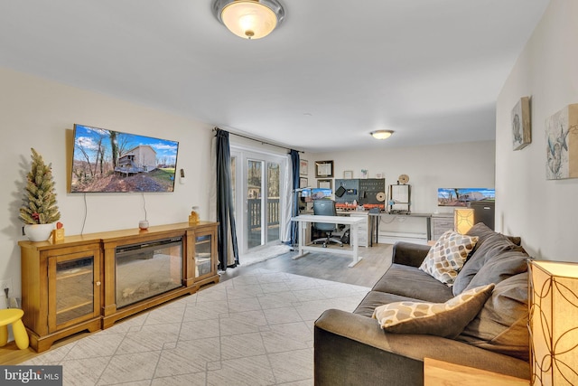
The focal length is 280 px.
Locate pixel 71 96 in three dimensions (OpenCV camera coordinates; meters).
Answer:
(-2.10, -0.93, 2.67)

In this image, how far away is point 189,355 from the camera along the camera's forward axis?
208 cm

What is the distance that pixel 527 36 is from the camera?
179cm

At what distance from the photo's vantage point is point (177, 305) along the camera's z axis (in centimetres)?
303

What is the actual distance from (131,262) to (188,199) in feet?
4.16

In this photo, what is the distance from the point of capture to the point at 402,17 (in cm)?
161

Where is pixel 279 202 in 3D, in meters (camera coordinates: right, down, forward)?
(-0.22, 0.23, 6.38)

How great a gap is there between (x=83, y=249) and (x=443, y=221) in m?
5.65

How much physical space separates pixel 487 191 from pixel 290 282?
456 cm

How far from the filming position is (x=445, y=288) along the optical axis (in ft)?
7.13

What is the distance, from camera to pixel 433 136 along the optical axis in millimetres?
5109

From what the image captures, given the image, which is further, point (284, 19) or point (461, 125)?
point (461, 125)

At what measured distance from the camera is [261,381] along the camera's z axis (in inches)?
71.1

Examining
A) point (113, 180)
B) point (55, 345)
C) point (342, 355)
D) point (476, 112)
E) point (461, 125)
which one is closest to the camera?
point (342, 355)

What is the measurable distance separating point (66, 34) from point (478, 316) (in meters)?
2.79

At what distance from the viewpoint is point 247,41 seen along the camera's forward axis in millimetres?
1858

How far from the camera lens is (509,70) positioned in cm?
229

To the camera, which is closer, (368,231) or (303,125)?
(303,125)

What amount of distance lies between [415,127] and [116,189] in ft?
13.7

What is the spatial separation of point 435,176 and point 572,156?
5.22 m

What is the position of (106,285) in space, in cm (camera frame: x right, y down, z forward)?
(-168, 85, 255)

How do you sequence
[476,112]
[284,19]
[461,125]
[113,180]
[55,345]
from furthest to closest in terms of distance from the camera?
1. [461,125]
2. [476,112]
3. [113,180]
4. [55,345]
5. [284,19]

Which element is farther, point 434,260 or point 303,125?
point 303,125
